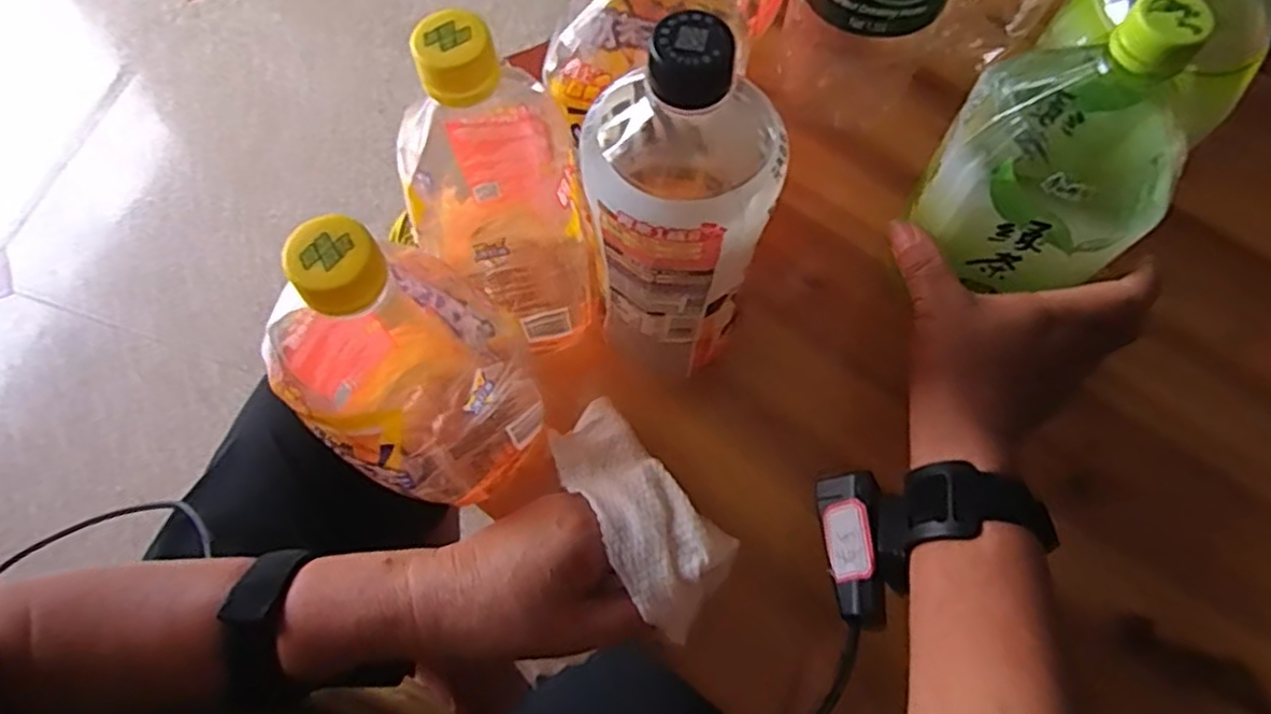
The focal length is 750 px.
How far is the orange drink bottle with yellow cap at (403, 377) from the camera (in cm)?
33.4
